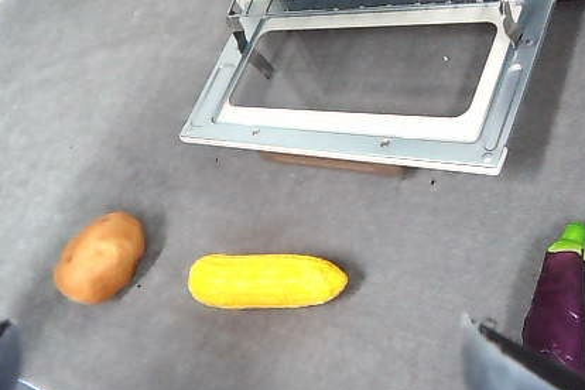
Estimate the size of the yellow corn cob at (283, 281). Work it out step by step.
True size ≈ 12.8 cm
Edges: (188, 281), (346, 281)
Apparent size = 346 - 188 = 158 px
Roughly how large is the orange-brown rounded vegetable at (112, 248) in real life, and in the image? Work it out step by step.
True size ≈ 9.3 cm
Edges: (65, 296), (139, 222)
Apparent size = √((139 - 65)² + (296 - 222)²) = 105 px
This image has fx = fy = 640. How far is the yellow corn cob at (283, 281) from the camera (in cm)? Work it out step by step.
Depth = focal length × true size / apparent size = 640 × 12.8 / 158 = 51.8 cm
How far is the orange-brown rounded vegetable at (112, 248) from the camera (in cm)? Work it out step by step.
Depth = focal length × true size / apparent size = 640 × 9.3 / 105 = 56.7 cm
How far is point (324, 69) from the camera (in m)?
0.591
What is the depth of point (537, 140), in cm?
45.8
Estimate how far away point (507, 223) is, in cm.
44.3
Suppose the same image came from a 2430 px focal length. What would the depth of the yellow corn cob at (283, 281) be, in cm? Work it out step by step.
Depth = focal length × true size / apparent size = 2430 × 12.8 / 158 = 196.9 cm
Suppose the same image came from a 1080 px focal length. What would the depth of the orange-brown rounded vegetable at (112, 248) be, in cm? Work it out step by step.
Depth = focal length × true size / apparent size = 1080 × 9.3 / 105 = 95.7 cm
